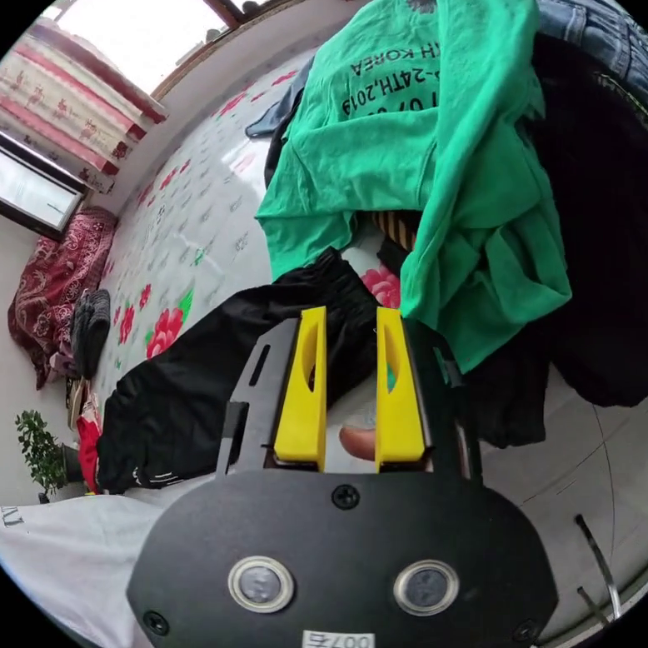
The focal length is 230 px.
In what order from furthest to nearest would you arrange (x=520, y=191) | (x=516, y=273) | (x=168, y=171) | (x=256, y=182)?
(x=168, y=171) > (x=256, y=182) > (x=516, y=273) > (x=520, y=191)

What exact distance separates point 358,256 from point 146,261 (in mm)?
887

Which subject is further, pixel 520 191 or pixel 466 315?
pixel 466 315

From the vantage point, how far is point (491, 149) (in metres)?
0.09

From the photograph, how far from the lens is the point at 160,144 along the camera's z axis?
1251 mm

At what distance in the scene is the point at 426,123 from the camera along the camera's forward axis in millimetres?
160

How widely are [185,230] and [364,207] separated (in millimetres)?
625

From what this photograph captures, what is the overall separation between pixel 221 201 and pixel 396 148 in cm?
52.9

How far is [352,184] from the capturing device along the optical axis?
0.25 meters

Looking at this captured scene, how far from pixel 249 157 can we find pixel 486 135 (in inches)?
27.24

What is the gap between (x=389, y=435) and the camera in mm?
64

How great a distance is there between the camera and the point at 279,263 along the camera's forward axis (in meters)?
0.38

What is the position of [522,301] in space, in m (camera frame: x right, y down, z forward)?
(0.143, -0.015, 0.131)

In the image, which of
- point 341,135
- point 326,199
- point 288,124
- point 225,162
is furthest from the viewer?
point 225,162

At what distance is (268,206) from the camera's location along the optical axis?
0.36m

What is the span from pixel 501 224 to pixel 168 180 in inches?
59.00

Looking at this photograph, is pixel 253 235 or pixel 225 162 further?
pixel 225 162

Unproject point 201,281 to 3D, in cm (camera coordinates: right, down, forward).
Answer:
(-27.8, -9.5, 48.7)

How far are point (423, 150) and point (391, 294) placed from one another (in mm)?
171

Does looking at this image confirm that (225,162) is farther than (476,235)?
Yes

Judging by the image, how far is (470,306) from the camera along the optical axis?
0.576 ft

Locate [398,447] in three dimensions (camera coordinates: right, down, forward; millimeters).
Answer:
(21, 36, 61)

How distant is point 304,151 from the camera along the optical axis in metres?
0.28
